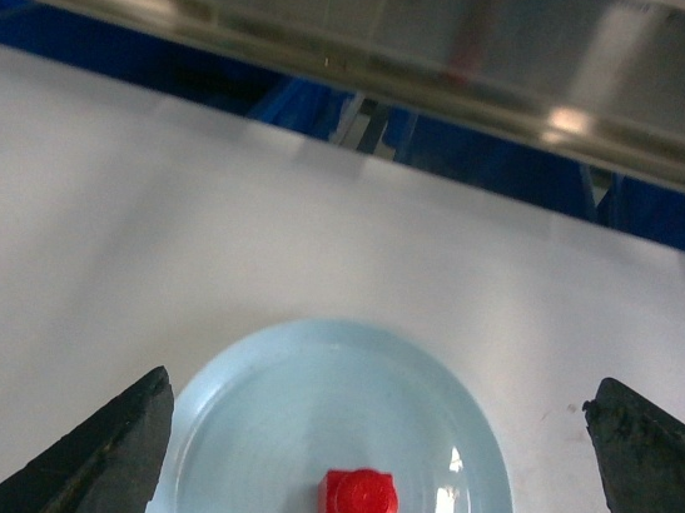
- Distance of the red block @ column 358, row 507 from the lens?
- 19.8 centimeters
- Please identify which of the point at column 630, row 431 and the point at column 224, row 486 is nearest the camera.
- the point at column 630, row 431
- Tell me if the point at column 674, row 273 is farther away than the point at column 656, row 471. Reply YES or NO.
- YES
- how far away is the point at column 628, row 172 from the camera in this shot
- 33.8 centimeters
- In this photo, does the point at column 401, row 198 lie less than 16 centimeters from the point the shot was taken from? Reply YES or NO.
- NO
